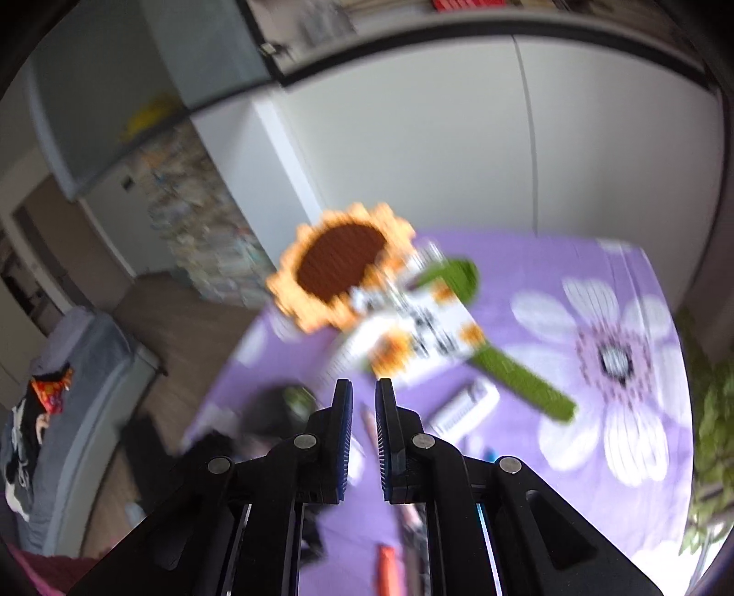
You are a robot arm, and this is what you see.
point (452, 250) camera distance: 38.6 centimetres.
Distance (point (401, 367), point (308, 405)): 11.3 centimetres.
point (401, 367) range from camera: 25.9 centimetres.
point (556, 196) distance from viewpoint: 45.9 centimetres.
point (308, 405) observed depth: 17.0 centimetres.
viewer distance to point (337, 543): 18.2 centimetres.
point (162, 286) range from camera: 213.4 centimetres.
